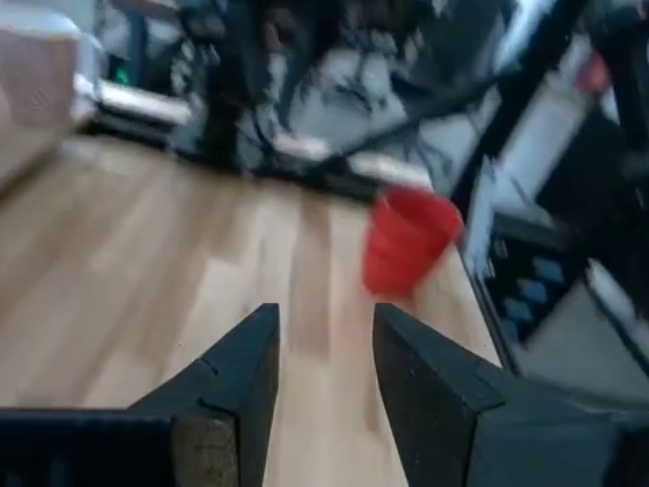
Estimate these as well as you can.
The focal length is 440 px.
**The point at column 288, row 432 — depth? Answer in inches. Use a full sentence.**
The point at column 288, row 432 lies at roughly 12.9 in from the camera.

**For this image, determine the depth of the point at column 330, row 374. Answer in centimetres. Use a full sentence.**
The depth of the point at column 330, row 374 is 38.4 cm.

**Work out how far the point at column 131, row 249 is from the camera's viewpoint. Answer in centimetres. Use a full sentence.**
Along the camera's viewing axis, the point at column 131, row 249 is 43.2 cm out.

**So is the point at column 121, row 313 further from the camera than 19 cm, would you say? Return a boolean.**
true

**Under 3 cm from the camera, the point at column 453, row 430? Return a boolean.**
false

